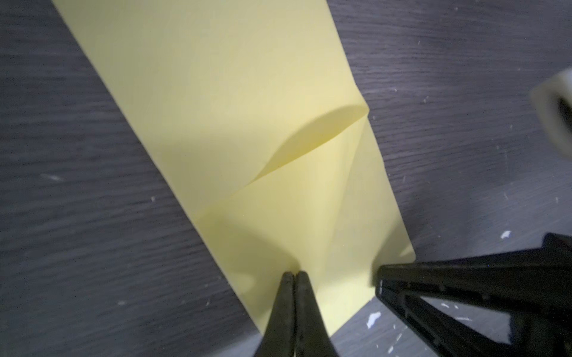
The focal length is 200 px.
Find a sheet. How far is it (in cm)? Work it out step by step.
Position in the image: (235, 102)
Edge pixels: (167, 182), (350, 68)
Apparent size = sqrt((350 - 167)^2 + (182 - 68)^2) = 216 px
Physical size ≈ 9.8 cm
Distance = focal length * physical size / apparent size = 200 * 9.8 / 216 = 9.1 cm
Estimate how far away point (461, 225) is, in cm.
14.1
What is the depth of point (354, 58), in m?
0.10
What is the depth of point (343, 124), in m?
0.10
